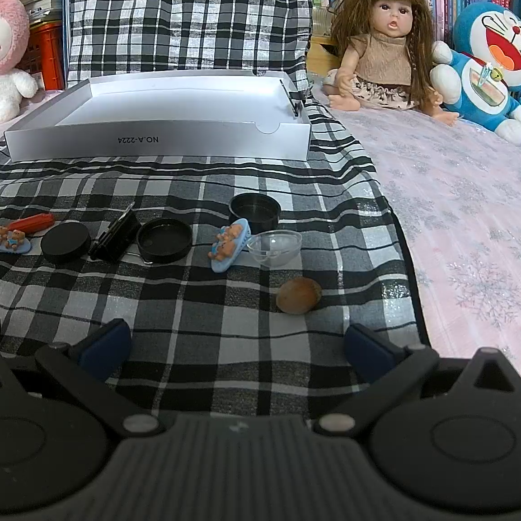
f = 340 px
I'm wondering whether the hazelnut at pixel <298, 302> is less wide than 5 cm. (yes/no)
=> Yes
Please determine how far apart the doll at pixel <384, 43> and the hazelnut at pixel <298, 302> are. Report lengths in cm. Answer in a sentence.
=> Measured in 3D, the distance from the doll at pixel <384, 43> to the hazelnut at pixel <298, 302> is 44.7 cm.
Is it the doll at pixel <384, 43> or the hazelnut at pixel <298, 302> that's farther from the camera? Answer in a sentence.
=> Measured from the camera, the farther of the doll at pixel <384, 43> and the hazelnut at pixel <298, 302> is the doll.
